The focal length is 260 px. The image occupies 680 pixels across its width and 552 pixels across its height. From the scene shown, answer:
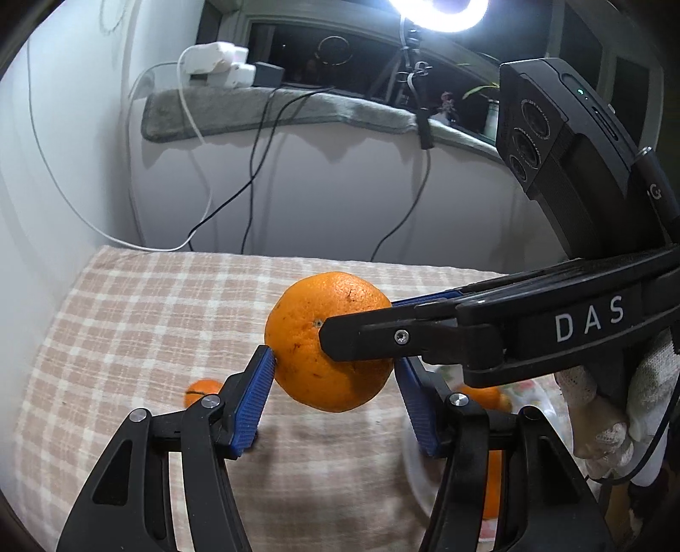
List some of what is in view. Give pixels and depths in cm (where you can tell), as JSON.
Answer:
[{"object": "pink checked cloth", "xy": [128, 323], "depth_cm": 19.9}, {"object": "white knit glove", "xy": [612, 408]}]

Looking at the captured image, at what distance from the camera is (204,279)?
0.265 m

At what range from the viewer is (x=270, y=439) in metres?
0.164

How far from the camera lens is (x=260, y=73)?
29.0 cm

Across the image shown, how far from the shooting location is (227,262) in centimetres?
29.1

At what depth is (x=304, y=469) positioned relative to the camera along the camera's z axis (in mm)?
151

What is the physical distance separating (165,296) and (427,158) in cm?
44.3

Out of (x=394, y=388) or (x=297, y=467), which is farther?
(x=394, y=388)

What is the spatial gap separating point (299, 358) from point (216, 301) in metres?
0.171

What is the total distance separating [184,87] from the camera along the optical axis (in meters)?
0.259

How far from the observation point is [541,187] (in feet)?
0.305

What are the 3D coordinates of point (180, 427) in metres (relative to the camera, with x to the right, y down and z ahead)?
(-0.050, 0.047, 0.064)

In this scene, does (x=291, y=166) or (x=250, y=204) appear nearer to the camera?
(x=291, y=166)

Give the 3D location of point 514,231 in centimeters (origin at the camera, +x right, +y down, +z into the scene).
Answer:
(45.8, -12.9, 54.2)

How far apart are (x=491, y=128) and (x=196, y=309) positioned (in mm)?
674

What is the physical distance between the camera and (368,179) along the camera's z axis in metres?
0.417

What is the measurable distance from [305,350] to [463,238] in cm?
53.8

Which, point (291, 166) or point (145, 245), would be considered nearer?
point (291, 166)
